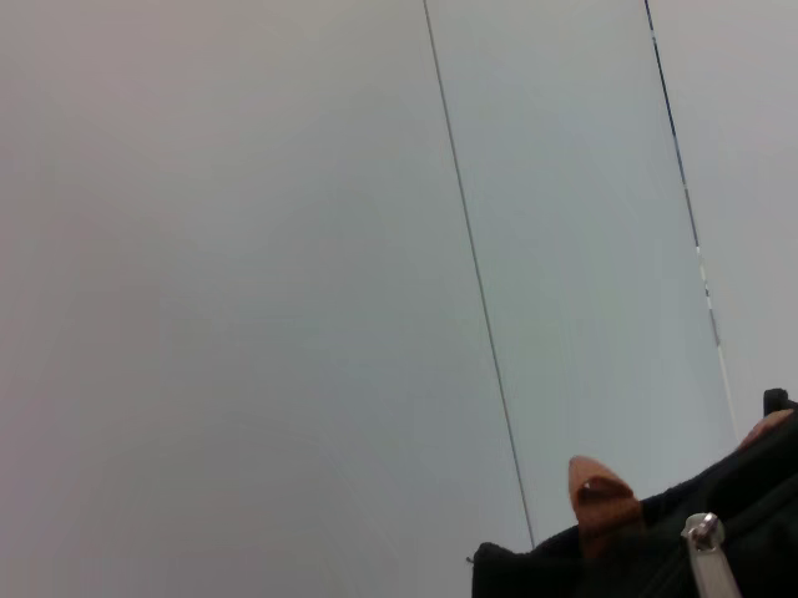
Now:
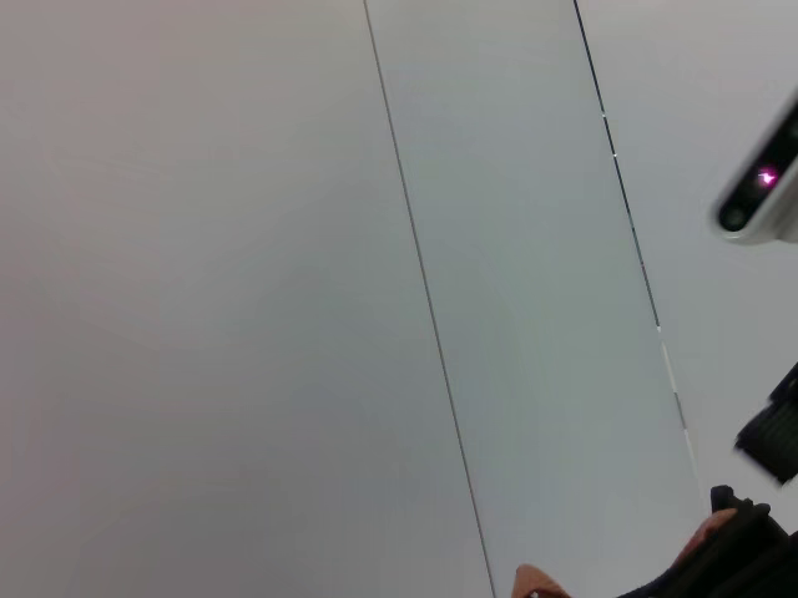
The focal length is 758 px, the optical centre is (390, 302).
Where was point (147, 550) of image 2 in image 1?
[187, 446]
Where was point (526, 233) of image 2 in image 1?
[566, 140]
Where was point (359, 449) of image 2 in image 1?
[394, 355]
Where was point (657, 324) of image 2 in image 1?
[697, 244]
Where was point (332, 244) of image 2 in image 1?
[367, 147]
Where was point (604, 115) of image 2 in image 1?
[651, 16]
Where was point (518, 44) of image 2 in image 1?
out of view
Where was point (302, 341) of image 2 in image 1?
[337, 246]
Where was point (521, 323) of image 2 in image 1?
[558, 234]
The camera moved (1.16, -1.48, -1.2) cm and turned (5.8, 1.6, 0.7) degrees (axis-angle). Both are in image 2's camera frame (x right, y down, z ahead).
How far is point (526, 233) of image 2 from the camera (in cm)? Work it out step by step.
In image 1: (566, 140)
Lens distortion: small
With the camera's turn undone = (566, 140) rotated by (-5.8, -1.6, -0.7) degrees = (540, 218)
Parallax in y = 218 - 233 = -15 px
Pixels from centre = 218 - 302 = -84 px
Depth = (focal length · move down - pixels from centre · move ahead) / parallax = (758 · (-1.48) - (-84) · (-1.2)) / (-15) = (-1121.84 - 100.8) / (-15) = -1222.64 / (-15) = 81.5 cm
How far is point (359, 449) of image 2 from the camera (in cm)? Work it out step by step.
In image 1: (394, 355)
Lens distortion: small
With the camera's turn undone = (394, 355) rotated by (-5.8, -1.6, -0.7) degrees = (374, 433)
Parallax in y = 433 - 449 = -16 px
Pixels from centre = 433 - 302 = 131 px
Depth = (focal length · move down - pixels from centre · move ahead) / parallax = (758 · (-1.48) - 131 · (-1.2)) / (-16) = (-1121.84 - (-157.2)) / (-16) = -964.64 / (-16) = 60.3 cm
